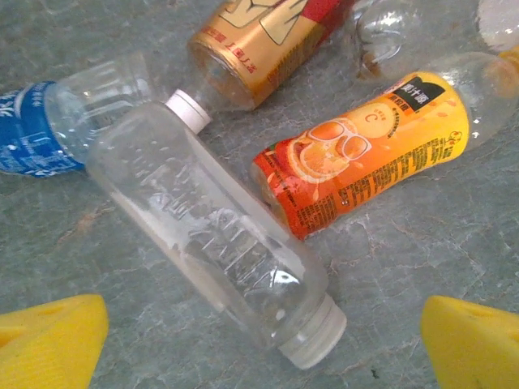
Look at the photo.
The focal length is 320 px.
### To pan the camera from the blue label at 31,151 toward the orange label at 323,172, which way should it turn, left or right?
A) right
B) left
A

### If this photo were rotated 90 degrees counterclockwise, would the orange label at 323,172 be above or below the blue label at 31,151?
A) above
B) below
A

